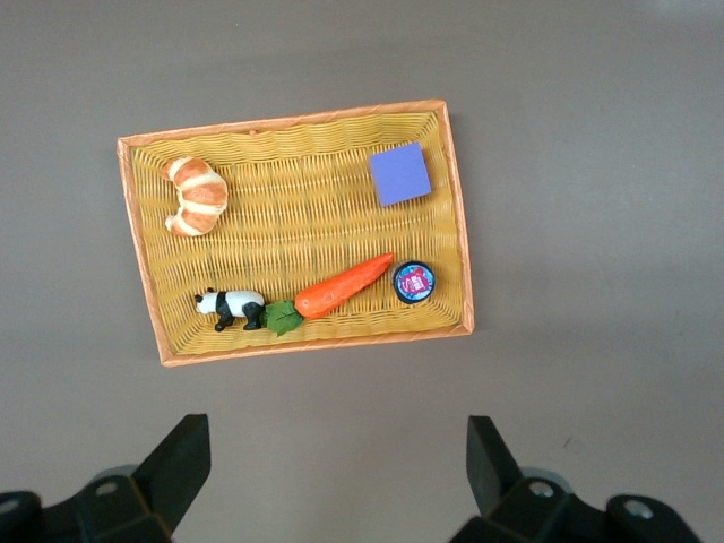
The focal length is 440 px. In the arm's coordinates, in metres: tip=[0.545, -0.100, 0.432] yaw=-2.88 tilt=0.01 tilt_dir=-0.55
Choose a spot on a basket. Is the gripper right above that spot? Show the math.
Basket: pixel (302, 220)
Where the gripper would land: (360, 297)
Error right in the image ≈ -0.076 m
Error up in the image ≈ 0.104 m
Image right, in the arm's axes = (cos(yaw), sin(yaw)) = (cos(-2.88), sin(-2.88)) = (-0.966, -0.259)
Image up, in the arm's axes = (-sin(yaw), cos(yaw)) = (0.259, -0.966)
Move = error right × image right + error up × image up = -0.076 × (-0.966, -0.259) + 0.104 × (0.259, -0.966) = (0.100, -0.081) m
Goal = tip + move = (0.545, -0.100) + (0.100, -0.081) = (0.645, -0.181) m
Distance to move = √(0.100² + (-0.081)²) = 0.129 m
Lined up (within 0.02 m)? 0.129 ≥ 0.02, so no
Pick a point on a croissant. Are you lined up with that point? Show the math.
Croissant: pixel (201, 189)
Where the gripper would land: (360, 297)
Error right in the image ≈ -0.189 m
Error up in the image ≈ 0.141 m
Image right, in the arm's axes = (cos(yaw), sin(yaw)) = (cos(-2.88), sin(-2.88)) = (-0.966, -0.259)
Image up, in the arm's axes = (-sin(yaw), cos(yaw)) = (0.259, -0.966)
Move = error right × image right + error up × image up = -0.189 × (-0.966, -0.259) + 0.141 × (0.259, -0.966) = (0.219, -0.087) m
Goal = tip + move = (0.545, -0.100) + (0.219, -0.087) = (0.764, -0.187) m
Distance to move = √(0.219² + (-0.087)²) = 0.236 m
Lined up (within 0.02 m)? 0.236 ≥ 0.02, so no
